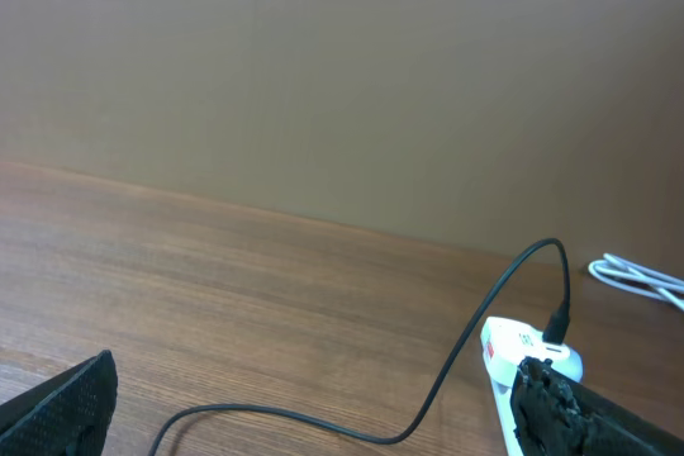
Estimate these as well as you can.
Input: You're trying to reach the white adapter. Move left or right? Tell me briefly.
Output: Going by the photo, right.
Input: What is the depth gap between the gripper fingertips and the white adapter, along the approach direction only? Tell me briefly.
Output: It's 19.2 cm.
